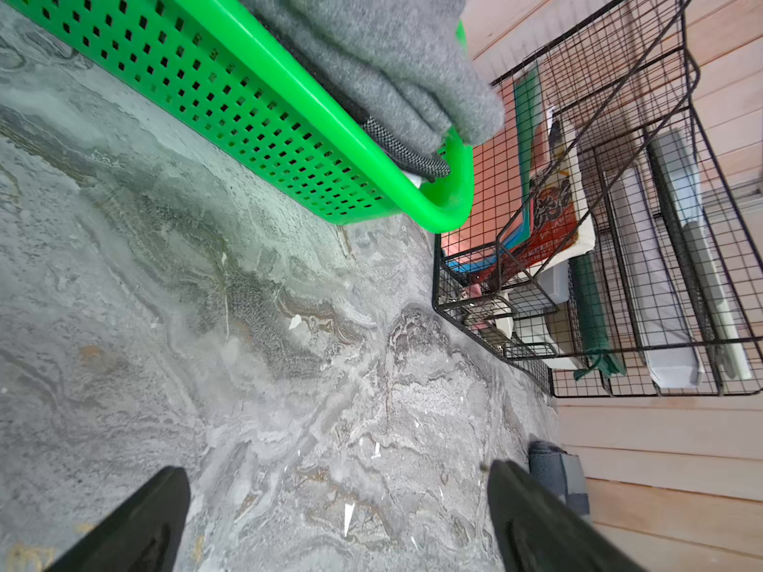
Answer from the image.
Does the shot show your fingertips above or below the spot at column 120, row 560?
above
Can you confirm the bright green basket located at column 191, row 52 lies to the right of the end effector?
no
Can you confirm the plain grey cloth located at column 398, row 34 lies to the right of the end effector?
yes
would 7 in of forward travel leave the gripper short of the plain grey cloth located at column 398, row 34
no
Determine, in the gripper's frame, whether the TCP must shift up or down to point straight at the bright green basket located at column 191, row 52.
up
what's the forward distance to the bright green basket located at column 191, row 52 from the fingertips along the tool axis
approximately 100 mm
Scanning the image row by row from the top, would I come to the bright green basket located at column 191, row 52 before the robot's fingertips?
yes
